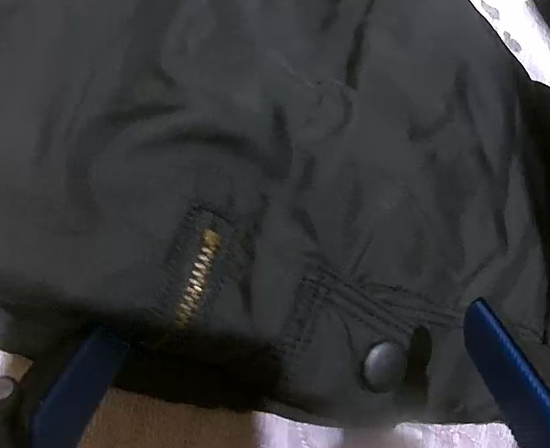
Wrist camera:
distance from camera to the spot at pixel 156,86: 0.117 meters
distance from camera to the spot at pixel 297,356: 0.116 meters
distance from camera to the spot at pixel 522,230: 0.153 meters
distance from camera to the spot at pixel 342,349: 0.120 meters
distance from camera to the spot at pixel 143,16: 0.120 meters
